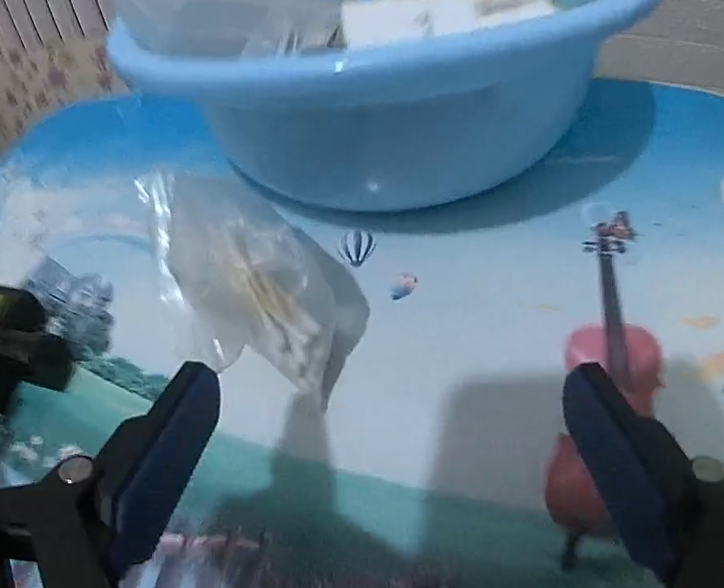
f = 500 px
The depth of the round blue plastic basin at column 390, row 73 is 11.1 cm.
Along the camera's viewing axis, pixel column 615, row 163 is 20.8 cm out.
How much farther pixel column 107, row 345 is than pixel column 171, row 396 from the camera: 10.0 cm.
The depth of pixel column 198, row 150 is 27.4 cm.
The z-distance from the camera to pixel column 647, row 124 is 22.1 cm.
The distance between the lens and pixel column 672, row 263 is 17.0 cm.
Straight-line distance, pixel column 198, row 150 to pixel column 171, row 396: 21.4 cm.
